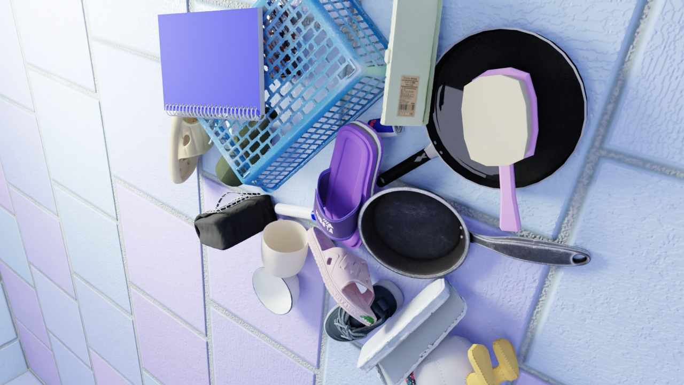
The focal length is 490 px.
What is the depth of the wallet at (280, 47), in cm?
88.3
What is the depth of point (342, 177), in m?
0.809
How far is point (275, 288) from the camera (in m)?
1.066
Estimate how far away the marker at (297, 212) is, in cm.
100.0
